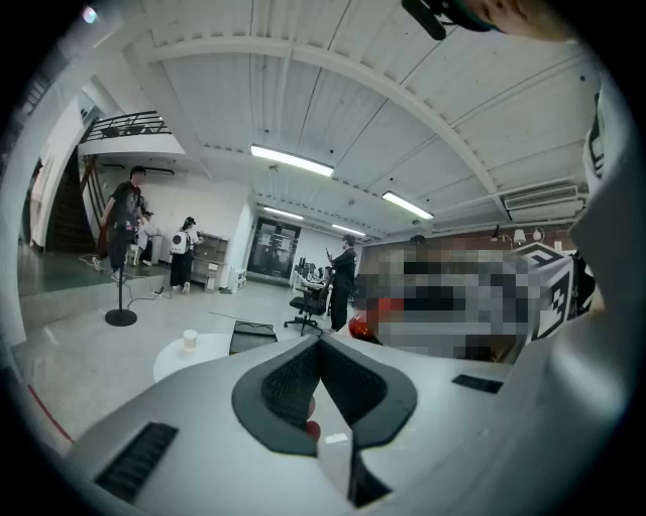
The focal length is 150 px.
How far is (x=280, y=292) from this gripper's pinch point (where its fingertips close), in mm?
5021

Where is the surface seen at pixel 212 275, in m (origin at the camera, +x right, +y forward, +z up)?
(-2.558, 3.025, -0.421)

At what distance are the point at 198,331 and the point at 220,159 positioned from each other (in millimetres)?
3182

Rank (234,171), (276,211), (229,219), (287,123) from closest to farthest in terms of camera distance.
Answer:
(287,123) → (234,171) → (229,219) → (276,211)

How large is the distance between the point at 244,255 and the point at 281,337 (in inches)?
136.43

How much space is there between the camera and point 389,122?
4.598ft

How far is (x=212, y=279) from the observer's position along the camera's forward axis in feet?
9.892

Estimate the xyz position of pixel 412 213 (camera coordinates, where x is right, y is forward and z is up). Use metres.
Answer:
(2.266, 3.536, 1.143)

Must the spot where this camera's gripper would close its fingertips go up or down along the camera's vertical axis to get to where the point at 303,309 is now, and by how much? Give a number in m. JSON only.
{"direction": "down", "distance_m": 0.794}

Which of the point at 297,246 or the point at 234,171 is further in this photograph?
the point at 297,246

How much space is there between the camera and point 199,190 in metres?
3.159

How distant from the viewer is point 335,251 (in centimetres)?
547.9

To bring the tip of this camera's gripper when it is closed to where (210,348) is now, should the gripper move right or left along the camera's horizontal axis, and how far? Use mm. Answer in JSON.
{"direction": "left", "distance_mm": 506}

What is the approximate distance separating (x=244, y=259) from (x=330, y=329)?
3587 millimetres

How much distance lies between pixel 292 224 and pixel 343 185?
8.043 ft

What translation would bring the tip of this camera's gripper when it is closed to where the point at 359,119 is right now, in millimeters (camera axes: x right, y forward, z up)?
(425, 1349, 1743)

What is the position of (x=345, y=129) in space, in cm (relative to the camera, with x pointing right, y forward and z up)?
(28.3, 166.4, 170.1)

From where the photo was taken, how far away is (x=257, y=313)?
2.662 meters

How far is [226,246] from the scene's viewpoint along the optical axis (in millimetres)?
3331

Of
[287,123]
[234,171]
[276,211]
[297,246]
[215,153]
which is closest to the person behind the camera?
[287,123]

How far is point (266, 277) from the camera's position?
4.794m

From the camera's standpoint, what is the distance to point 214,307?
2.319 metres

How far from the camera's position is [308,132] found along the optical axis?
1813 millimetres

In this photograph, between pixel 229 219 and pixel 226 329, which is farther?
pixel 229 219

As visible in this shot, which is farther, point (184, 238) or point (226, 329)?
point (184, 238)

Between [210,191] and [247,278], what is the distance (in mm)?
2817

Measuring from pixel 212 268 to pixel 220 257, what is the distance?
38.3 cm
